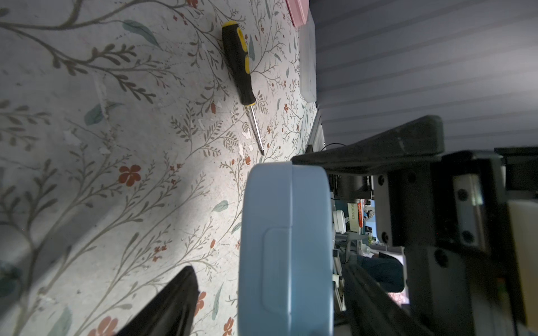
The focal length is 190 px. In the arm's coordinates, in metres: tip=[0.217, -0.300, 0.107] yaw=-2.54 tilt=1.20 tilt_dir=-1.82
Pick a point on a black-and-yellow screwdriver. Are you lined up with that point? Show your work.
Black-and-yellow screwdriver: pixel (239, 64)
Where the gripper would land if it went straight down: (155, 254)
Error right in the image ≈ 0.058 m
Error up in the image ≈ 0.178 m
Image right, in the arm's axes = (cos(yaw), sin(yaw)) = (cos(-2.54), sin(-2.54)) = (-0.824, -0.566)
Image up, in the arm's axes = (-sin(yaw), cos(yaw)) = (0.566, -0.824)
Move = error right × image right + error up × image up = 0.058 × (-0.824, -0.566) + 0.178 × (0.566, -0.824) = (0.053, -0.179) m
Goal = tip + move = (0.217, -0.300) + (0.053, -0.179) = (0.270, -0.479) m
Distance to move = √(0.053² + (-0.179)²) = 0.187 m
Lined up (within 0.02 m)? 0.187 ≥ 0.02, so no
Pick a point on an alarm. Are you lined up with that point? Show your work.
Alarm: pixel (285, 247)
Where the gripper would land if it went straight down: (155, 254)
Error right in the image ≈ -0.021 m, after correcting for the viewing angle (in raw pixels, the point is right of the landing spot)
Error up in the image ≈ 0.017 m
Image right, in the arm's axes = (cos(yaw), sin(yaw)) = (cos(-2.54), sin(-2.54)) = (-0.824, -0.566)
Image up, in the arm's axes = (-sin(yaw), cos(yaw)) = (0.566, -0.824)
Move = error right × image right + error up × image up = -0.021 × (-0.824, -0.566) + 0.017 × (0.566, -0.824) = (0.027, -0.002) m
Goal = tip + move = (0.217, -0.300) + (0.027, -0.002) = (0.244, -0.302) m
Distance to move = √(0.027² + (-0.002)²) = 0.027 m
Lined up (within 0.02 m)? 0.027 ≥ 0.02, so no
